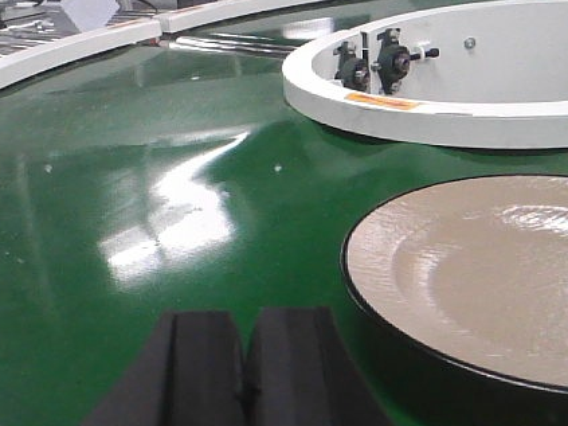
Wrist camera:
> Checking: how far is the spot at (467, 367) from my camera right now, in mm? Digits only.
301
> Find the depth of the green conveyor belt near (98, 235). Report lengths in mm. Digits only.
540
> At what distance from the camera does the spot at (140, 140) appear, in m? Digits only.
0.757
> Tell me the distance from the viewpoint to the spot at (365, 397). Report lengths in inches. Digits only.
3.9
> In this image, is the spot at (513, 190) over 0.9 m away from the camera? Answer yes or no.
no
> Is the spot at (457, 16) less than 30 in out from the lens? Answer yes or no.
no
